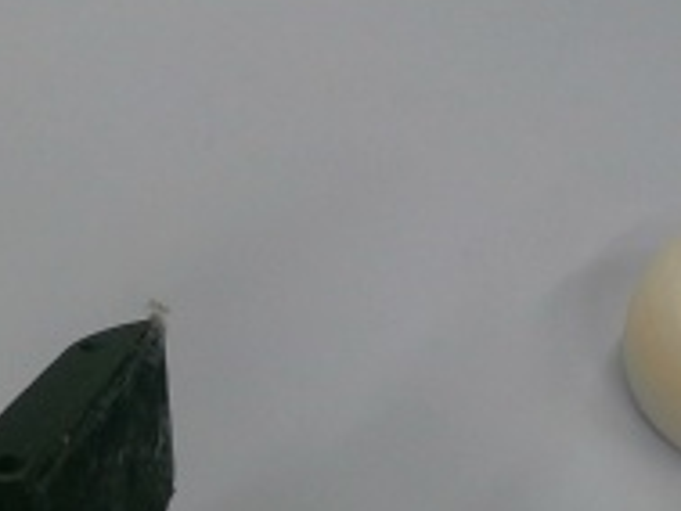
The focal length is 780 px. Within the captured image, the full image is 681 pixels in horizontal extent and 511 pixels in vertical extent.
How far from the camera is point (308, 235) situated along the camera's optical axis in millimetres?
242

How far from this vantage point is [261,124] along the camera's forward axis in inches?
10.84

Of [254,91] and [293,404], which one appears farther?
[254,91]

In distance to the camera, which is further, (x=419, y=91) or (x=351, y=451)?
(x=419, y=91)

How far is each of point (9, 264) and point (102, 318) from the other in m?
0.039

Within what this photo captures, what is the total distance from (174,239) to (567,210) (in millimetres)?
122

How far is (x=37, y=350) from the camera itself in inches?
8.58

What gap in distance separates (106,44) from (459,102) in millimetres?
136

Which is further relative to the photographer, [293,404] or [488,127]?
[488,127]

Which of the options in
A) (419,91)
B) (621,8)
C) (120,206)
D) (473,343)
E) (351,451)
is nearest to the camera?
(351,451)

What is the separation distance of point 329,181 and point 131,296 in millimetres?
73

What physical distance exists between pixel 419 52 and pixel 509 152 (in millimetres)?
61

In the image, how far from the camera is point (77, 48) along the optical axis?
1.005 feet

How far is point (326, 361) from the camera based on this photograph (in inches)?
8.34

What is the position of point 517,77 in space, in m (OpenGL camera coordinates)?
(0.064, 0.064, -0.287)

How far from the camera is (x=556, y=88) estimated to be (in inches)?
11.12

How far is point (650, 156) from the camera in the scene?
259 millimetres

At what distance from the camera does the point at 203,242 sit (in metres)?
0.241

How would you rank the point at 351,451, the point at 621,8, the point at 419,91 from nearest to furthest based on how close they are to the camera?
the point at 351,451 → the point at 419,91 → the point at 621,8

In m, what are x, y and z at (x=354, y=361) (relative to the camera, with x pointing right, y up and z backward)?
(0.004, -0.029, -0.212)

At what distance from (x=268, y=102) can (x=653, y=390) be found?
16.5 cm

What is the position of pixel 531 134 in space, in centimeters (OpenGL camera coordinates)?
(6.5, 4.0, -26.7)

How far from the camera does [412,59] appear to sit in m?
0.296
